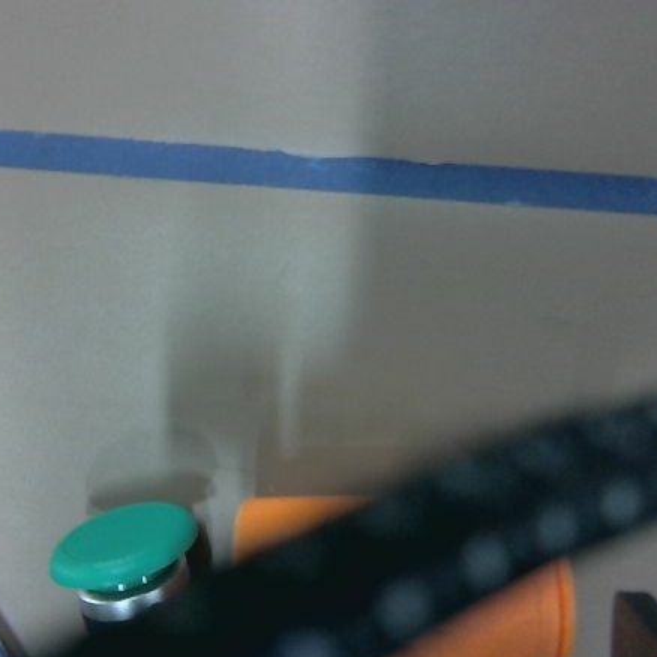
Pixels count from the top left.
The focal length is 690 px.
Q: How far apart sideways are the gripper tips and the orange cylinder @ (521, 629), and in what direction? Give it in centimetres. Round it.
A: 3 cm to the right.
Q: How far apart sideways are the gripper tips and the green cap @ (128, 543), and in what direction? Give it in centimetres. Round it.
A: 7 cm to the left.
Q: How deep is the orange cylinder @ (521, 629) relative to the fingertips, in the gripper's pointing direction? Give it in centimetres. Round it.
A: 1 cm.
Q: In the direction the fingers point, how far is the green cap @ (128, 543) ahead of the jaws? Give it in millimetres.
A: 20 mm.
